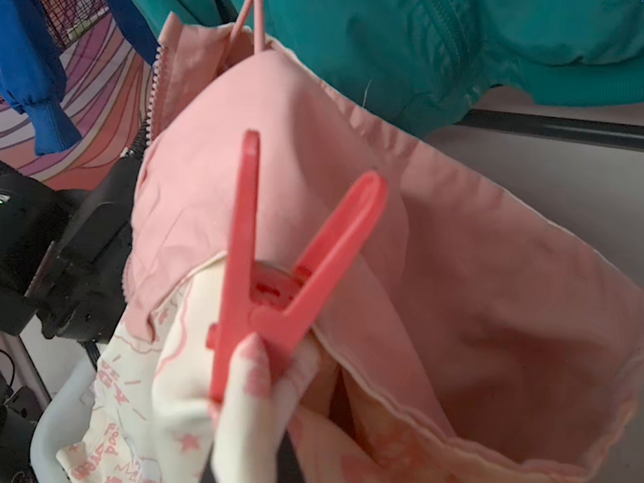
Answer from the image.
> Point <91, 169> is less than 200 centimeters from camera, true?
yep
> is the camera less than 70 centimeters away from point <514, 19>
yep
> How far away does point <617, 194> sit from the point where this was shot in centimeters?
44.5 centimeters
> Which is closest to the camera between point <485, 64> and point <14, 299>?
point <14, 299>
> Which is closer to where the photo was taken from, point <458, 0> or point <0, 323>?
point <0, 323>
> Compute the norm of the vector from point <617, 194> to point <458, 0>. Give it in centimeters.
22.3 centimeters
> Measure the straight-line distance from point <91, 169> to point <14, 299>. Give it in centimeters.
56.4 centimeters
